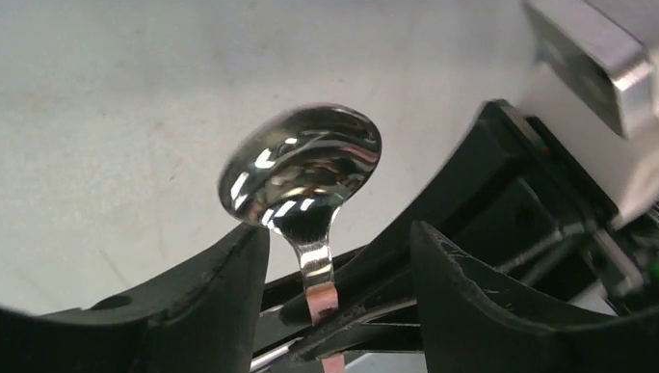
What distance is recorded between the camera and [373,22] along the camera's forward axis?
33.1 cm

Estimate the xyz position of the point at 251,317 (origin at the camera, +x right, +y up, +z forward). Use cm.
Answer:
(-2.2, -3.7, 11.8)

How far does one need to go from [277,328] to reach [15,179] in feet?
0.79

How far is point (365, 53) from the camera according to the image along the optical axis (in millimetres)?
337

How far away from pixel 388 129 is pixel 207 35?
18.8cm

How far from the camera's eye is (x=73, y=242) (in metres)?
0.25

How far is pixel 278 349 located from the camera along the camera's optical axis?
39.3 centimetres

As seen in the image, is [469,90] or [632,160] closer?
[632,160]

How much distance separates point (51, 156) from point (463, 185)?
0.705ft

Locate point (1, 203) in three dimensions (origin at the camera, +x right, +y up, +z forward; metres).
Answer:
(-0.172, -0.009, 0.222)

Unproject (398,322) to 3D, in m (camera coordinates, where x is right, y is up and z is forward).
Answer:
(0.030, -0.059, 0.179)

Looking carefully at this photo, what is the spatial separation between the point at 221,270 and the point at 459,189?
0.10m

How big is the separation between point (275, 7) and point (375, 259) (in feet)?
0.63

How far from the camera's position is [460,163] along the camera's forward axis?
155 mm

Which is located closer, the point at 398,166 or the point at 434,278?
the point at 434,278

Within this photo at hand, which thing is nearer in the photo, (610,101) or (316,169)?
(610,101)

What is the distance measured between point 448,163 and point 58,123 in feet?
0.67

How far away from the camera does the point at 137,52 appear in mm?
235

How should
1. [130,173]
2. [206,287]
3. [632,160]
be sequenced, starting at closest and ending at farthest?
[206,287], [632,160], [130,173]

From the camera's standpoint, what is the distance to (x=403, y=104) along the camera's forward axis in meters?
0.39

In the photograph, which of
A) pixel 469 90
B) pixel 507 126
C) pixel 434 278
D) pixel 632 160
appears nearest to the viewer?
pixel 434 278

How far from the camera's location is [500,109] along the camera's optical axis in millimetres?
151

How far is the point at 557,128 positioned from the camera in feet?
0.48
